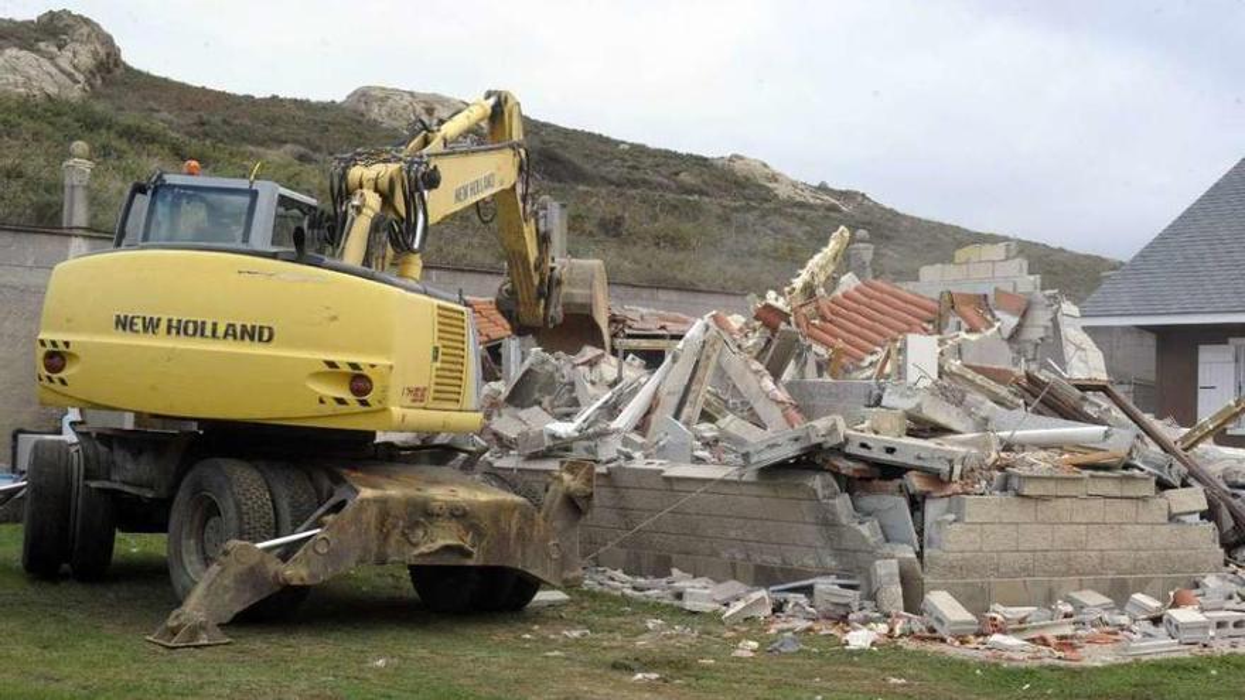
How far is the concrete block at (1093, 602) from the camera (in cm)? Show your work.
Edge pixels: (1068, 602), (1112, 600)
Physical size ~ 33.5 cm
Apparent size = sqrt((1112 - 1068)**2 + (602 - 600)**2) = 44 px
Focal length ~ 1610 px
Distance from the camera = focal length * physical size / apparent size = 1610 * 33.5 / 44 = 1225.8 cm
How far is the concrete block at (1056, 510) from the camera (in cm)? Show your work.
Edge pixels: (1036, 511), (1079, 510)
Physical size ~ 32.4 cm
Apparent size = sqrt((1079 - 1036)**2 + (511 - 510)**2) = 43 px
Distance from the camera = focal length * physical size / apparent size = 1610 * 32.4 / 43 = 1213.1 cm
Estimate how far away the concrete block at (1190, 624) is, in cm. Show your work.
Edge pixels: (1163, 624), (1210, 624)
Physical size ~ 32.1 cm
Apparent size = 1210 - 1163 = 47 px
Distance from the camera = focal length * physical size / apparent size = 1610 * 32.1 / 47 = 1099.6 cm
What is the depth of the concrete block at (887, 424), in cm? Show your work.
Edge pixels: (866, 418), (908, 423)
Physical size ~ 33.0 cm
Apparent size = sqrt((908 - 866)**2 + (423 - 418)**2) = 42 px
Distance from the camera = focal length * physical size / apparent size = 1610 * 33.0 / 42 = 1265.0 cm
